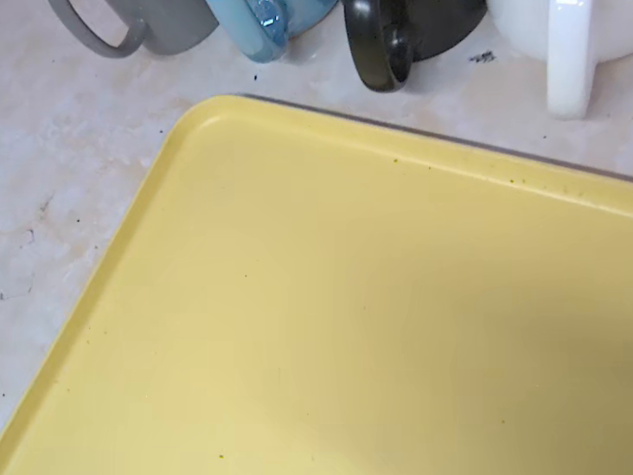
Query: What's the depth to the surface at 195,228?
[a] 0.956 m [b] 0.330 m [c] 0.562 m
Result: b
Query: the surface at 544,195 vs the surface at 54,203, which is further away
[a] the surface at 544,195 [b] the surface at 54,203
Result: b
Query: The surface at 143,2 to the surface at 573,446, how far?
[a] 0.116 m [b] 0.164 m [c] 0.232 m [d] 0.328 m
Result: d
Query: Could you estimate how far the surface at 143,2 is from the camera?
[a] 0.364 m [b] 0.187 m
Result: a
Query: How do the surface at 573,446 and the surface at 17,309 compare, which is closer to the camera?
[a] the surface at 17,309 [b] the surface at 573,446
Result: b
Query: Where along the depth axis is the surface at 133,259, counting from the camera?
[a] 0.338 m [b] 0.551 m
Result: a
